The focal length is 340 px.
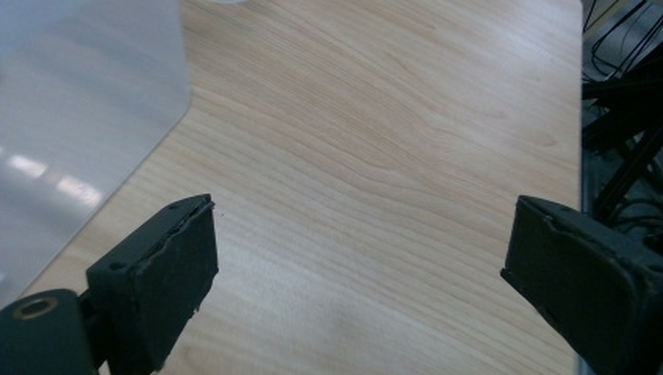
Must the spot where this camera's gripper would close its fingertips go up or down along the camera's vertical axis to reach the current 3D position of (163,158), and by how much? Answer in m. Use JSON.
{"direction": "up", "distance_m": 0.021}

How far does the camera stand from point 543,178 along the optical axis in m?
0.231

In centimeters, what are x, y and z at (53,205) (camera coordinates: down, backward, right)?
(0.8, -15.2, -12.5)

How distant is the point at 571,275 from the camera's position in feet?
0.235

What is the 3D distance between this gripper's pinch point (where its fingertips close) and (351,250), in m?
0.068

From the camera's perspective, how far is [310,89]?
0.218 metres

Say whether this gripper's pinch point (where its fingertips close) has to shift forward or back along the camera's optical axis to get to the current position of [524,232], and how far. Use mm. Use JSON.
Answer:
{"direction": "back", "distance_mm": 26}

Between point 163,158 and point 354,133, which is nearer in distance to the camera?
point 163,158

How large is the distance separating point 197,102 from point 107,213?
0.252 feet

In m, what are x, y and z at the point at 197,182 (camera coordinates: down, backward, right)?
(-0.003, -0.173, -0.068)

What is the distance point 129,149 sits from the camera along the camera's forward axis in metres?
0.172

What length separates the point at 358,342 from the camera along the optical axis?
0.155 m

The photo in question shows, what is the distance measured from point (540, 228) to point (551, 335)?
0.455 ft

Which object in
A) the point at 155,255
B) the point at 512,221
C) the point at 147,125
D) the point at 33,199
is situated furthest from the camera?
the point at 512,221

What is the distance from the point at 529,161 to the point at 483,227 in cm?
7.2

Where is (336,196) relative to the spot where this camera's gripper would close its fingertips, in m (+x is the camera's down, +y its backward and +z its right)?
(-0.002, -0.075, -0.006)

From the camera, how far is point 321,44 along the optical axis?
240mm

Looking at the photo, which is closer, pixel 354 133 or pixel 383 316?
pixel 383 316

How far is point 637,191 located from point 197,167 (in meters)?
1.481

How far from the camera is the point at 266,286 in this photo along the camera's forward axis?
157 mm

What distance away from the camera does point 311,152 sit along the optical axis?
197mm

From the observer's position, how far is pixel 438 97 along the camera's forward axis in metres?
0.244

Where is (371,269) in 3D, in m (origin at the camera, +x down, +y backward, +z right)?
(0.042, -0.172, 0.020)

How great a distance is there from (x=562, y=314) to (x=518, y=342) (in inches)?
4.72

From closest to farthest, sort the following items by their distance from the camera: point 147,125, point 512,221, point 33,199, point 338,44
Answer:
point 33,199, point 147,125, point 512,221, point 338,44

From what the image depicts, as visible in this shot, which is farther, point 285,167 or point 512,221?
point 512,221

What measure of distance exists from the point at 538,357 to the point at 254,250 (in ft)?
0.506
